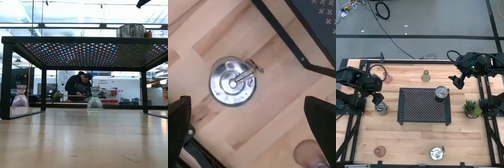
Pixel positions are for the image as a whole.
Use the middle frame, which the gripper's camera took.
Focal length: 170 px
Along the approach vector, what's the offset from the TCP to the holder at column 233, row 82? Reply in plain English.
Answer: Only counting the approach direction, the holder at column 233, row 82 is forward of the fingertip plane by 14.8 centimetres.
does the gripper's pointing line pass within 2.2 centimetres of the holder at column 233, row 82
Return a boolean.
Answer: False
